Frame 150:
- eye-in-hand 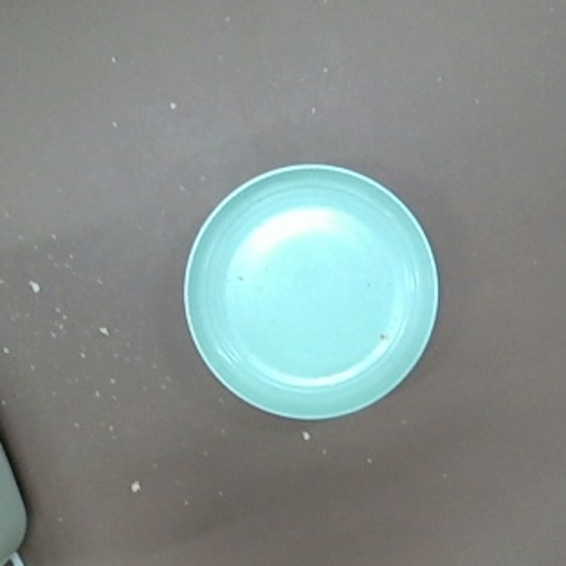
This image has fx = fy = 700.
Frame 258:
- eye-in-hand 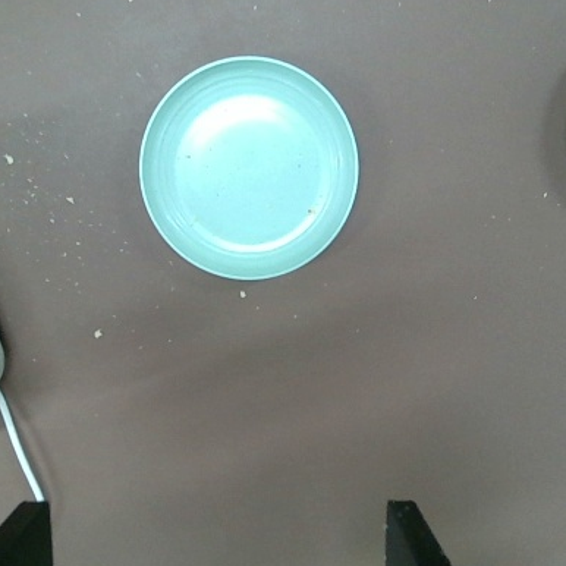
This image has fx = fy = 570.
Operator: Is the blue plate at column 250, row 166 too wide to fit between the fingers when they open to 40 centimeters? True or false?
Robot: false
